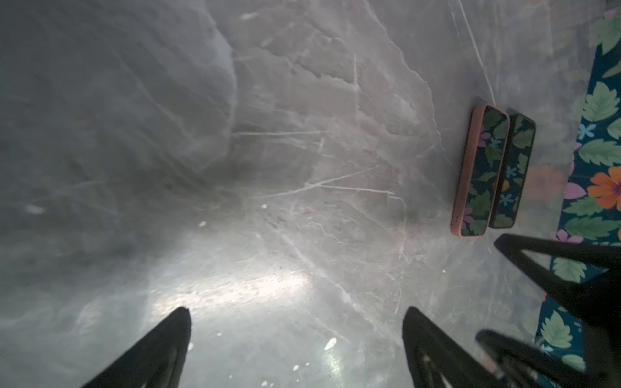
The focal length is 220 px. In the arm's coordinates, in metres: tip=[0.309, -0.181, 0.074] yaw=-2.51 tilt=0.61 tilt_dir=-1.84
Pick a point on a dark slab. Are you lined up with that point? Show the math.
Dark slab: at (515, 175)
Going straight down, the gripper lands at: (251, 267)
Gap right in the image ≈ 0.378 m
Gap up in the image ≈ 0.057 m
Image right, in the arm's axes = (cos(yaw), sin(yaw)) = (cos(-2.51), sin(-2.51)) = (-0.807, -0.590)
Image up, in the arm's axes = (-sin(yaw), cos(yaw)) = (0.590, -0.807)
Move = gap right × image right + gap up × image up = 0.378 × (-0.807, -0.590) + 0.057 × (0.590, -0.807) = (-0.271, -0.269) m
Goal = tip + move = (0.309, -0.181) + (-0.271, -0.269) = (0.038, -0.450) m
Length of the move = √((-0.271)² + (-0.269)²) = 0.382 m
Lined up (within 0.02 m)? 0.382 ≥ 0.02, so no
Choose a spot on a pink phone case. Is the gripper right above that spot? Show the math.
Pink phone case: at (464, 175)
Going straight down, the gripper lands at: (251, 267)
Gap right in the image ≈ 0.257 m
Gap up in the image ≈ 0.058 m
Image right, in the arm's axes = (cos(yaw), sin(yaw)) = (cos(-2.51), sin(-2.51)) = (-0.807, -0.590)
Image up, in the arm's axes = (-sin(yaw), cos(yaw)) = (0.590, -0.807)
Move = gap right × image right + gap up × image up = 0.257 × (-0.807, -0.590) + 0.058 × (0.590, -0.807) = (-0.173, -0.198) m
Goal = tip + move = (0.309, -0.181) + (-0.173, -0.198) = (0.136, -0.379) m
Length of the move = √((-0.173)² + (-0.198)²) = 0.263 m
Lined up (within 0.02 m)? 0.263 ≥ 0.02, so no
